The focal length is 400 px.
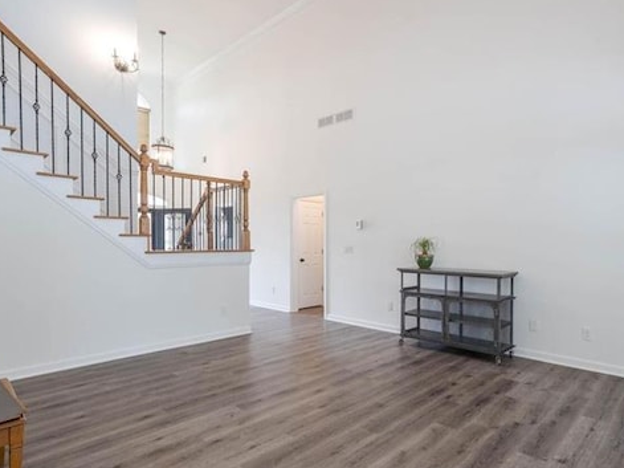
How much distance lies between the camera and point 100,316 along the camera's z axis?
4.66 meters

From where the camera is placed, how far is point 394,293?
5.88 m

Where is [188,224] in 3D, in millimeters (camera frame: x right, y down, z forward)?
(-2167, -153, 7343)

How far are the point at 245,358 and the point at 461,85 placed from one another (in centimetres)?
438

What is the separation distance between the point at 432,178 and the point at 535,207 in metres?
1.43

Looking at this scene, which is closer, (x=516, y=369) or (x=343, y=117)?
(x=516, y=369)

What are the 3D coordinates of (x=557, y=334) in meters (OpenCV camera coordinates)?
(2.79, 1.14, 4.25)

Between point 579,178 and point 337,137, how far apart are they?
12.3ft

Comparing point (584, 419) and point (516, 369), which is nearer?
point (584, 419)

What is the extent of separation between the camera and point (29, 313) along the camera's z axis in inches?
165

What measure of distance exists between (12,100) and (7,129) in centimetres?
212

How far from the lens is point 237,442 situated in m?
2.73

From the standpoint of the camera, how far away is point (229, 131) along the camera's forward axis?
9.22m

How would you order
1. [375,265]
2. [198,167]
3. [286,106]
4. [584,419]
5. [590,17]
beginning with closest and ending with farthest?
[584,419]
[590,17]
[375,265]
[286,106]
[198,167]

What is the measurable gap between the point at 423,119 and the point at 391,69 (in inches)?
40.3

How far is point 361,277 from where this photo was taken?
638cm

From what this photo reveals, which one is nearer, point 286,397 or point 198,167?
point 286,397

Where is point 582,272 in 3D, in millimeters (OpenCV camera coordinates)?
(2948, 417, 4091)

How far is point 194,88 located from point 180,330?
23.8 ft

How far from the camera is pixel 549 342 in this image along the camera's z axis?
432 centimetres

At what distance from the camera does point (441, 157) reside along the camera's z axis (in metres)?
5.33

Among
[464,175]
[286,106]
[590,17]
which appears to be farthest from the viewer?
[286,106]

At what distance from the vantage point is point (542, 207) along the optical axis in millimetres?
4399
